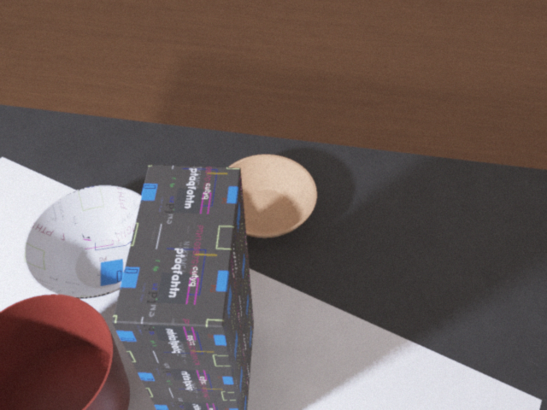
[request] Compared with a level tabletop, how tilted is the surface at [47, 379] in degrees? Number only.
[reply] 0
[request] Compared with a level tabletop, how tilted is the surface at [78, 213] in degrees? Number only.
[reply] 53
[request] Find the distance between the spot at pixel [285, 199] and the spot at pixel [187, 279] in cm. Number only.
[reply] 35.3
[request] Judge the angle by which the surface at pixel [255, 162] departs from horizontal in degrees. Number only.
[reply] 64
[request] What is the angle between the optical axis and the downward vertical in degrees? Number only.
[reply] 37
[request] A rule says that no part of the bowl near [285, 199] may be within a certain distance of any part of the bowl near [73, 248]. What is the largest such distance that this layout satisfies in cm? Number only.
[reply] 6.6
